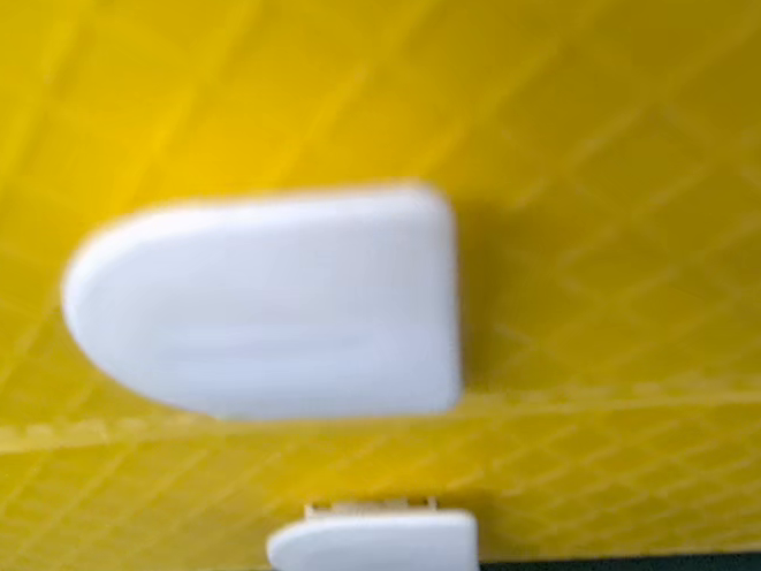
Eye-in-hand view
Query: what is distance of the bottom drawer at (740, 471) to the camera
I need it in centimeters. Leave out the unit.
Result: 12.4
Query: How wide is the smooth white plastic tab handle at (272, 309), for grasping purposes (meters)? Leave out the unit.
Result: 0.035
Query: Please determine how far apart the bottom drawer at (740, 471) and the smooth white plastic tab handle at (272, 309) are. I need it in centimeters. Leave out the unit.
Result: 9.3
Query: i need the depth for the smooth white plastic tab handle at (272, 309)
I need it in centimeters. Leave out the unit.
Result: 6.8
